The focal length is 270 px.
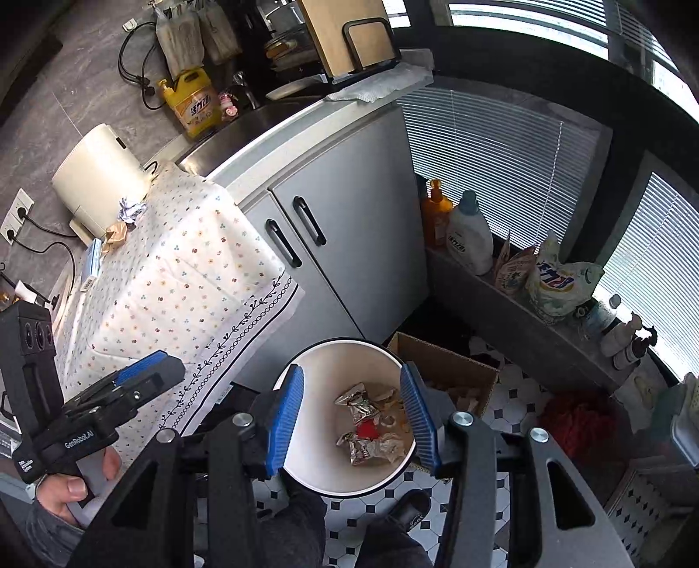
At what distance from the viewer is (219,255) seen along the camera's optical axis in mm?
360

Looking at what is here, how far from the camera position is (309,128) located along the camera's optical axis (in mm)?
349

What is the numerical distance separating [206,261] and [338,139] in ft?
0.971

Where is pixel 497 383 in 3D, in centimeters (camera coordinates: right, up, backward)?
(58.1, -32.9, -89.8)

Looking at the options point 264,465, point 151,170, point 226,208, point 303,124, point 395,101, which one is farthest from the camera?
point 151,170

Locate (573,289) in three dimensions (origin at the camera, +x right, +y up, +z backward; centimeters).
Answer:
(52.7, 2.5, -46.6)

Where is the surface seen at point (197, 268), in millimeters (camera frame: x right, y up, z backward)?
(-220, 46, -344)

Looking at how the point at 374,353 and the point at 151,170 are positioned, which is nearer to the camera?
the point at 374,353

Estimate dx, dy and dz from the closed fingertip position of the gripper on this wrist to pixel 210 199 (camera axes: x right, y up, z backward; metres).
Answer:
(-0.191, 0.173, -0.185)

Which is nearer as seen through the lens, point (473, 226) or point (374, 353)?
point (374, 353)

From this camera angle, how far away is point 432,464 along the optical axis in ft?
0.207

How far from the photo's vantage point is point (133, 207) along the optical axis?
1.262 feet

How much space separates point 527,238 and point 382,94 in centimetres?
53.2

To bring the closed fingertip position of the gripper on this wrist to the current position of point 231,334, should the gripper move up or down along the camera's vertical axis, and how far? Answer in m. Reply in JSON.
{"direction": "down", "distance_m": 0.028}

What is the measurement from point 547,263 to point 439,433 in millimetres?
637

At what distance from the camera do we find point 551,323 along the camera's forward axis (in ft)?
1.934

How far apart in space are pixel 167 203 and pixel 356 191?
1.177ft

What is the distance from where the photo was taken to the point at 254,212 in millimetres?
388

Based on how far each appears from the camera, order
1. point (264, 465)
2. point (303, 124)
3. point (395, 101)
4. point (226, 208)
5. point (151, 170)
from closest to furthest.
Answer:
1. point (264, 465)
2. point (226, 208)
3. point (303, 124)
4. point (395, 101)
5. point (151, 170)

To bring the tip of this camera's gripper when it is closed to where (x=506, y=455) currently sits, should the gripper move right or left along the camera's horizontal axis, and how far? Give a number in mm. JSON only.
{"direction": "right", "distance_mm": 46}

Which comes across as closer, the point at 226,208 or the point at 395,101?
the point at 226,208

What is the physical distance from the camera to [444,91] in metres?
0.456

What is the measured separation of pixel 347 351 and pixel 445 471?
1.215 ft

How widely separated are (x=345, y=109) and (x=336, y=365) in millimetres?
443

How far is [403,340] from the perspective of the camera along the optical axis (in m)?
0.664

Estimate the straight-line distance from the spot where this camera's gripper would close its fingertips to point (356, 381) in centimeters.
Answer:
44.6

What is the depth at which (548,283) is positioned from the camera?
519 millimetres
